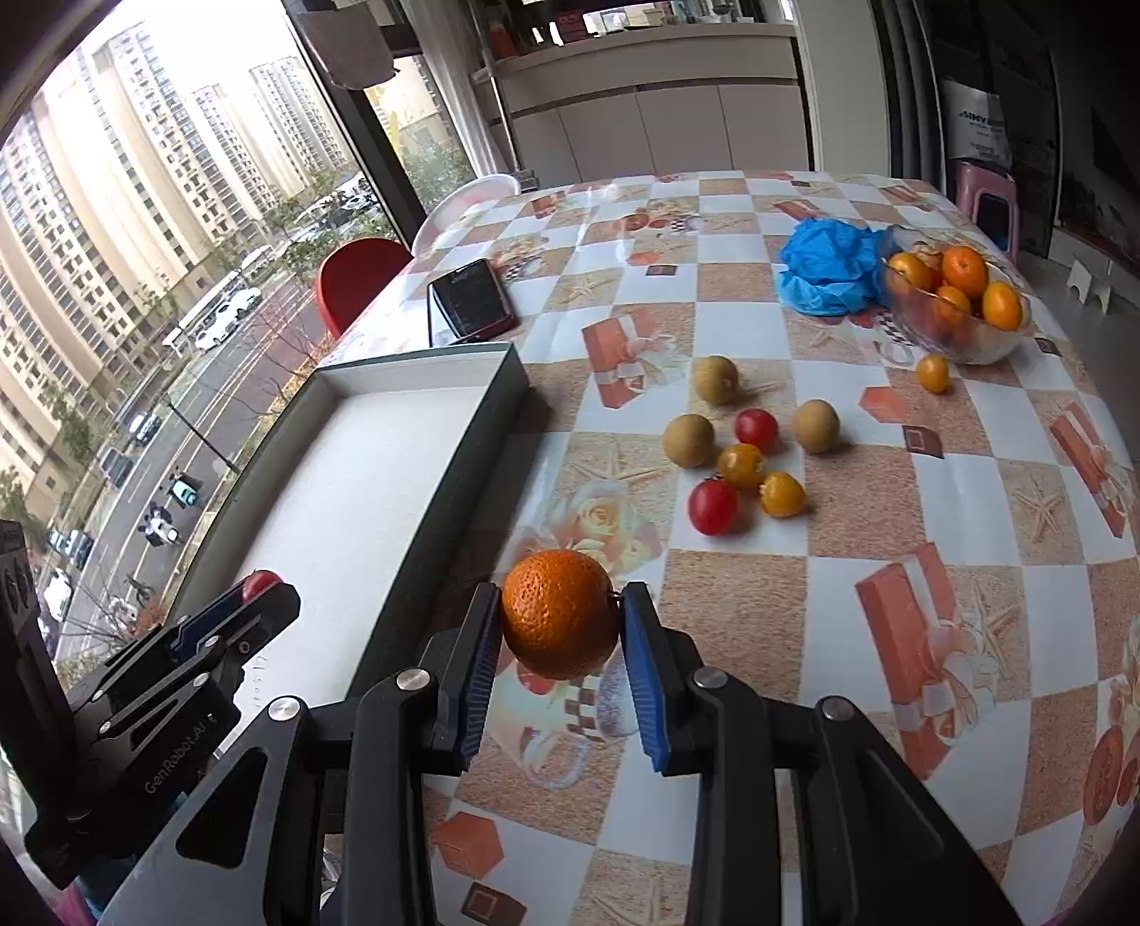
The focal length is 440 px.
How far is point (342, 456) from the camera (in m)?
0.300
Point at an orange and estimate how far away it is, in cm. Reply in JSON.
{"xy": [560, 605], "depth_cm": 10.6}
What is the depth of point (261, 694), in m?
0.195
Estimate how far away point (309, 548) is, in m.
0.253
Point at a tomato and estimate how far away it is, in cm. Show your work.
Pixel: (714, 499)
Edge pixels: (698, 531), (725, 482)
Span in the image = √((725 - 698)² + (531 - 482)²) = 56 px
Actual span ≈ 2.4 cm
Depth = focal length · actual span / span in the image = 440 · 2.4 / 56 = 18.9 cm
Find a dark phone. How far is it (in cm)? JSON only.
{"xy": [469, 294], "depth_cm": 38.4}
